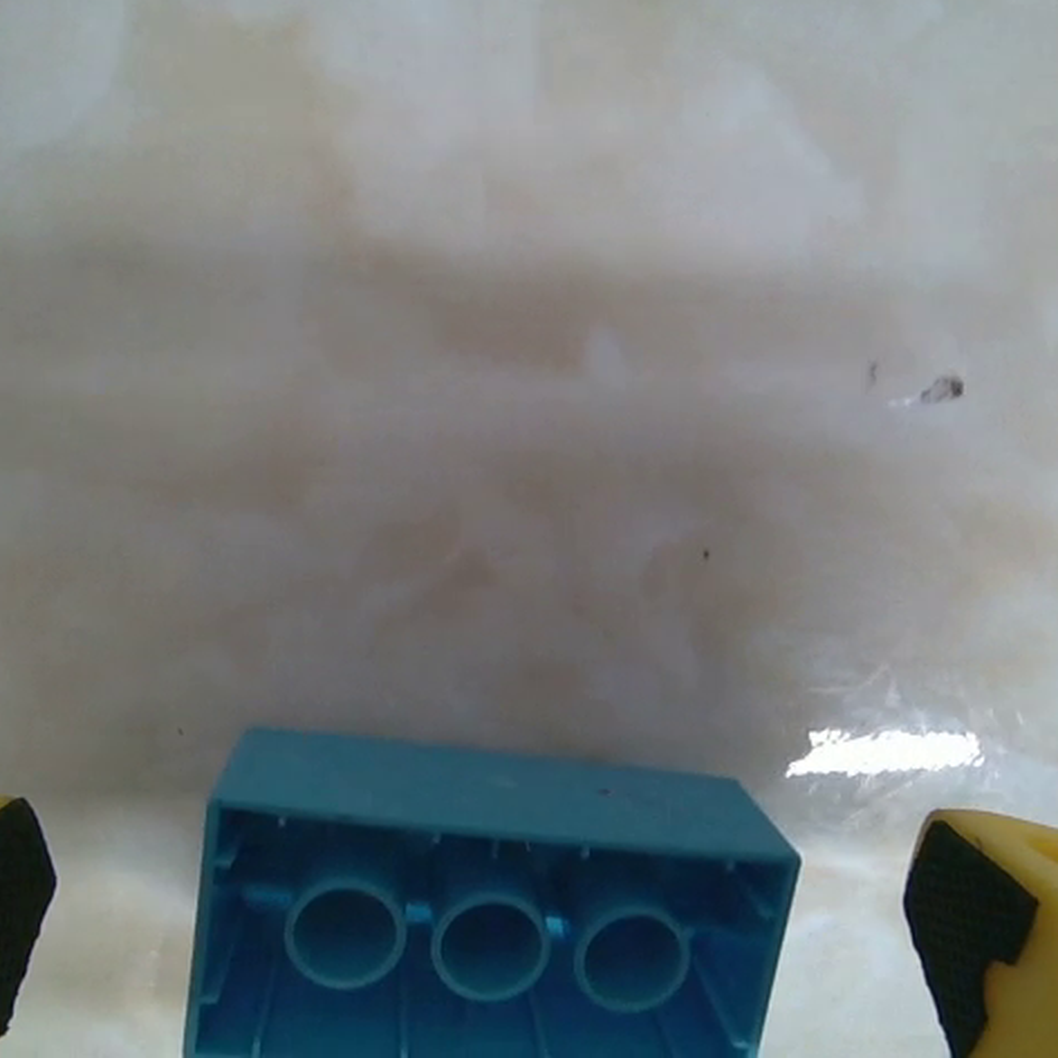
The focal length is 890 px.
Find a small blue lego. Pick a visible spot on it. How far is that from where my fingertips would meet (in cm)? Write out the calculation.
Where the fingertips would meet: pixel (474, 849), depth ≈ 9.4 cm
Small blue lego: pixel (653, 911), depth ≈ 9.6 cm
Forward = object depth - fingertip depth = 9.6 - 9.4 = 0.2 cm
Right of the fingertips ≈ 2.0 cm
Down from the fingertips ≈ 0.8 cm
Straight-line distance = sqrt(forward^2 + right^2 + down^2) = sqrt(0.2^2 + 2.0^2 + 0.8^2) = 2.2 cm
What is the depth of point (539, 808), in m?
0.099
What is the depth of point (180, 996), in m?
0.118
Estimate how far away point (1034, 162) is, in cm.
10.8
